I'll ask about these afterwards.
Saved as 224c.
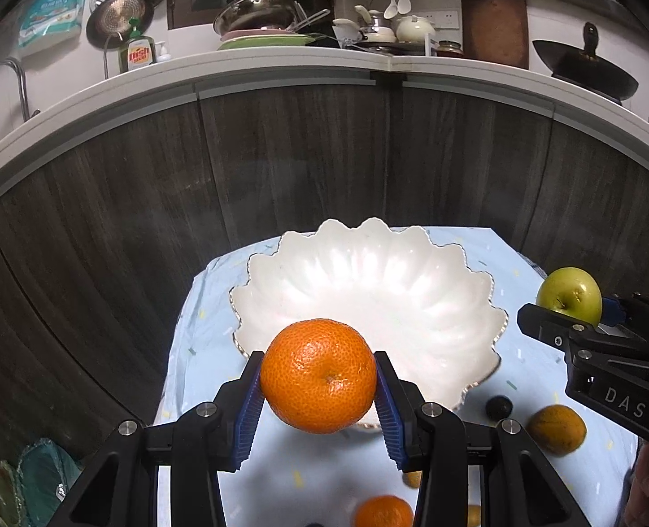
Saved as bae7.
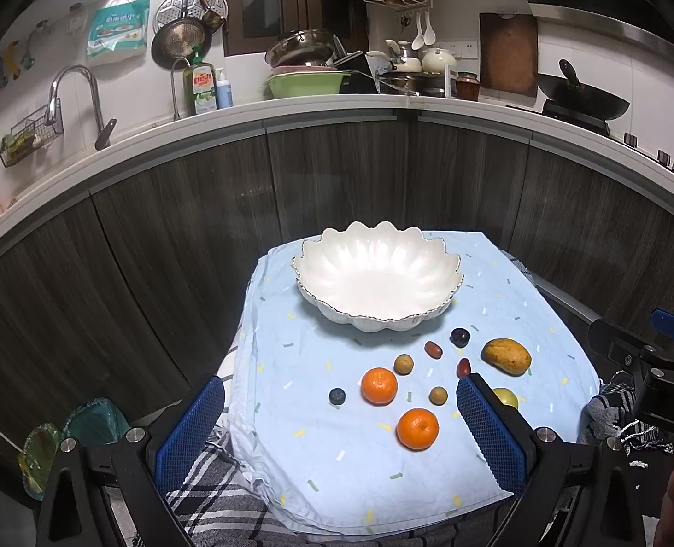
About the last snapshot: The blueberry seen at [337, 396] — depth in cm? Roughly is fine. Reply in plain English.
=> About 32 cm.
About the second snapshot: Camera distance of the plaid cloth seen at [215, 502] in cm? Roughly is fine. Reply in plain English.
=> Close to 18 cm.
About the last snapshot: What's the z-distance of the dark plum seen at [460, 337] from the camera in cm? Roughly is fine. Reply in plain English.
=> It's roughly 38 cm from the lens.
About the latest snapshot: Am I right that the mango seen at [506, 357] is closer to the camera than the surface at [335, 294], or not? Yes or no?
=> Yes
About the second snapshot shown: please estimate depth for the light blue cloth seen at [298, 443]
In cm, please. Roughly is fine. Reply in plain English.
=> About 28 cm.
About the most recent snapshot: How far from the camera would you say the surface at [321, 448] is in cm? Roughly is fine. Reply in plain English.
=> Looks like 27 cm.
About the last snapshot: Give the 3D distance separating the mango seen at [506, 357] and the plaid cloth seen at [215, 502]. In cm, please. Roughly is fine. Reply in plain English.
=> I get 39 cm.
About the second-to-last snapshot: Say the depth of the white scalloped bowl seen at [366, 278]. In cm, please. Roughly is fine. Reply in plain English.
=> I'd estimate 37 cm.
